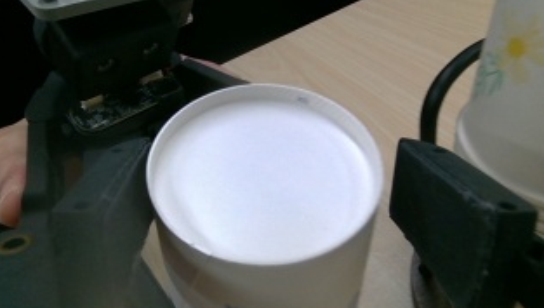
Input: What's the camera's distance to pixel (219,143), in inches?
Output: 3.5
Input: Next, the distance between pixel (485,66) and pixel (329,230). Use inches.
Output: 3.3
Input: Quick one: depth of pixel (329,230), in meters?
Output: 0.076
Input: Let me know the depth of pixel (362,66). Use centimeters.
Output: 40.1
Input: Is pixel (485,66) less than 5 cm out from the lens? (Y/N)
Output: N.
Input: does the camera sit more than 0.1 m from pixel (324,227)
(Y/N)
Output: N.
